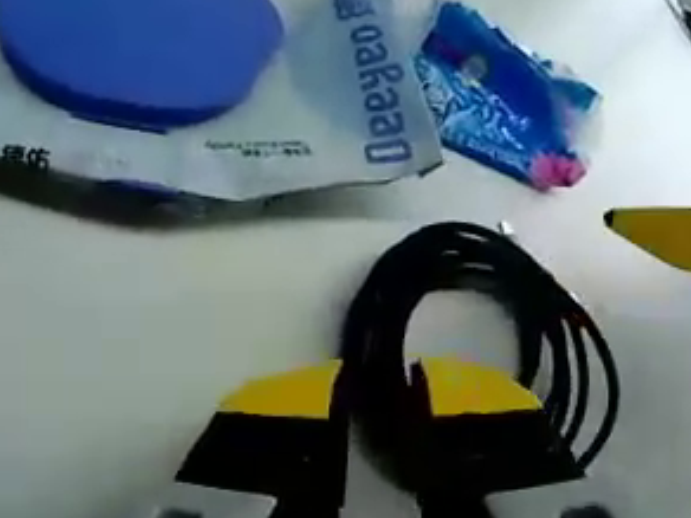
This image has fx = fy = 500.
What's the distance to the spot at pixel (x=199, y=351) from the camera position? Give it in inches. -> Depth: 5.2in.
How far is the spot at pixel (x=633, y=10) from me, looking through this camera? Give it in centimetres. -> I'd say 63.9cm.
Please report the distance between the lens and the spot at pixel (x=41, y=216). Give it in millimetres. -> I'd say 117mm.
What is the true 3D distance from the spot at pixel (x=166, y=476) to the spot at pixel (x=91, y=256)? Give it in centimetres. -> About 6.1cm apart.
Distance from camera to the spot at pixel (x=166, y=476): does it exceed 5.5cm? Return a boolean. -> True
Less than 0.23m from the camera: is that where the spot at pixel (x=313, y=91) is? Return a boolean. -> True
